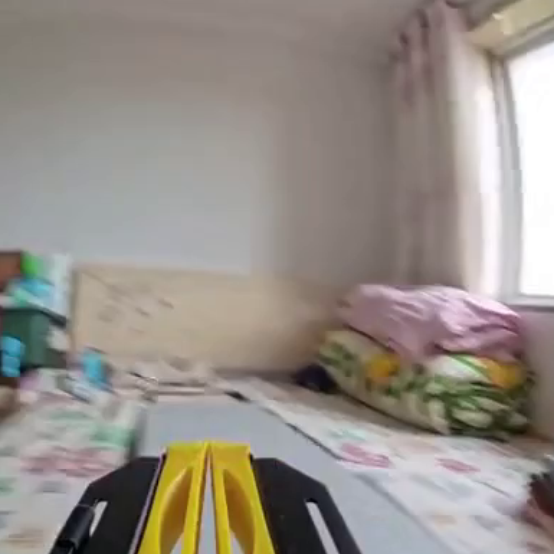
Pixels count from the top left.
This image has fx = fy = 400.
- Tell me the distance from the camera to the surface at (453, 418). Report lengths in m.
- 1.67 m
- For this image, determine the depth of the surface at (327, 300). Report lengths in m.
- 3.16 m
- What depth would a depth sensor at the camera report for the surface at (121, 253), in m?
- 2.80 m
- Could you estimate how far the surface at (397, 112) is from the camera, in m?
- 3.29 m
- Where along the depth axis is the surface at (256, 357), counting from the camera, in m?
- 2.89 m
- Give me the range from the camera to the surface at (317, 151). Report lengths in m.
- 3.33 m
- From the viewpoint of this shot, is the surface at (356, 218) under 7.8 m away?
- Yes
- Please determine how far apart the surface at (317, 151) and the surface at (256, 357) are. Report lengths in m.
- 1.71 m
